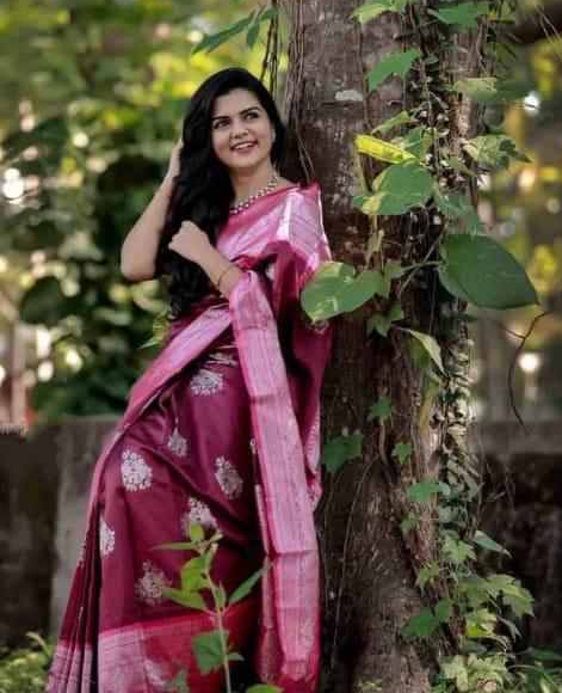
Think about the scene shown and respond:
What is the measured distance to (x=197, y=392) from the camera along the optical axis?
6.05 meters

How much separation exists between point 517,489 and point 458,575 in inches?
110

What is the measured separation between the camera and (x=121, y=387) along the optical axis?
12.0m

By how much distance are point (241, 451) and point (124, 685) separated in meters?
0.69

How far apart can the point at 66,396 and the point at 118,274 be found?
719 millimetres

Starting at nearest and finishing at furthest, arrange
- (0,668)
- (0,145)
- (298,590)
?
(298,590), (0,668), (0,145)

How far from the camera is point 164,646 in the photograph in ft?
18.9

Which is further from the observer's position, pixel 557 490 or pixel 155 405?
pixel 557 490

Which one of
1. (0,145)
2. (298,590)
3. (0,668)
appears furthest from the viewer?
(0,145)

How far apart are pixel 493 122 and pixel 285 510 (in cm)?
155

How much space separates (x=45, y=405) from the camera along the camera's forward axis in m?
12.1

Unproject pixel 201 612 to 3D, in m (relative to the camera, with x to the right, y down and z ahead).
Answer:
(-0.20, 0.66, 5.82)

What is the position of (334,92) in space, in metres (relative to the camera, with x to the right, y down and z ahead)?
(0.15, -0.71, 6.48)

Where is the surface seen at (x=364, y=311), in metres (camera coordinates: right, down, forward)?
(0.23, -0.10, 6.28)

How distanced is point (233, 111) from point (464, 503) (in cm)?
126

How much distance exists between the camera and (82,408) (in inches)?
470

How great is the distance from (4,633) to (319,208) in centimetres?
413

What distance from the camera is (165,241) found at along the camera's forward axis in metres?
6.54

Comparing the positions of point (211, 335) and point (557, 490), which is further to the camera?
point (557, 490)

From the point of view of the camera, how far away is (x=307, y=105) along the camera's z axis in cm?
657

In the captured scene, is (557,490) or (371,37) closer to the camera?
(371,37)

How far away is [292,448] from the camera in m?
5.82

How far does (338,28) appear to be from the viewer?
648 cm
